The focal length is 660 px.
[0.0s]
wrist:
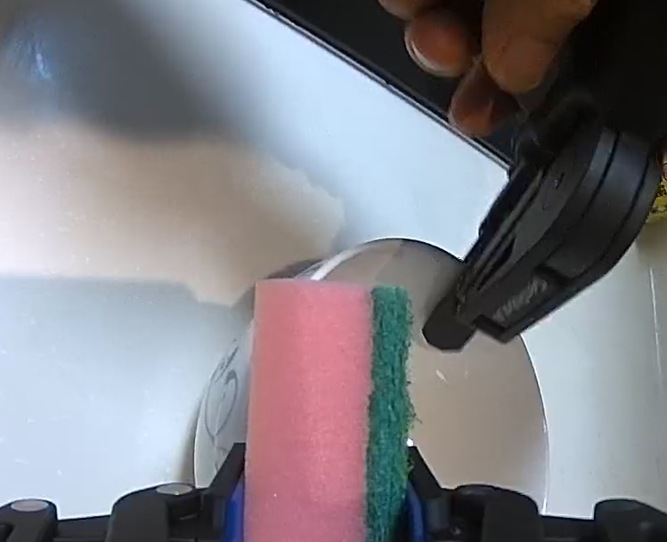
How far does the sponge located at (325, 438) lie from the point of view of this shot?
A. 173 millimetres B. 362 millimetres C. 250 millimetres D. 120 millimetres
D
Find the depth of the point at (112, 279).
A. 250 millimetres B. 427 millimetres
A
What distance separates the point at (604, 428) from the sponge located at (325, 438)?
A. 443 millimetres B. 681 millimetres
A
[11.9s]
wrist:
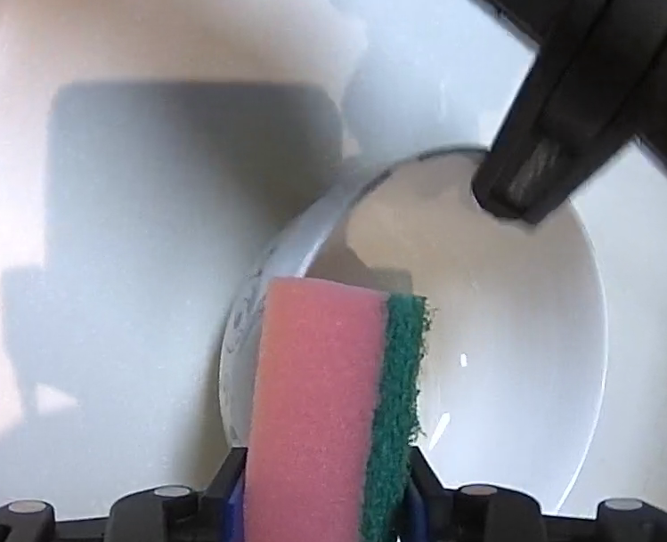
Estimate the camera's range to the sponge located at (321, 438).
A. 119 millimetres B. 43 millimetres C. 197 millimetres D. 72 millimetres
A
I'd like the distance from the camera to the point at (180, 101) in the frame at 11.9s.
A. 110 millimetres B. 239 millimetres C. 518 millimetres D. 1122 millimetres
B
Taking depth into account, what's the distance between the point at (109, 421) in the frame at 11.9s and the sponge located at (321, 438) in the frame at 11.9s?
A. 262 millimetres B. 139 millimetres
B
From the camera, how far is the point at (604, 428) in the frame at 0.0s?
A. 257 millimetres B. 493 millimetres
B
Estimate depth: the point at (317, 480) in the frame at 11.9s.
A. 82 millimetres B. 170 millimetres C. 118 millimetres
C
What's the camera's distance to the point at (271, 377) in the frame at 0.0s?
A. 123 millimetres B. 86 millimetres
A
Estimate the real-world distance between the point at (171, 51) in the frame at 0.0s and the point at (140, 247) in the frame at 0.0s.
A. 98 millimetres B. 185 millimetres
A
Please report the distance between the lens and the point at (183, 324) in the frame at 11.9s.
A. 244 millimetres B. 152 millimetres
A
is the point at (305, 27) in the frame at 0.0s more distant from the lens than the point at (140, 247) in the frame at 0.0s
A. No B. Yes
B
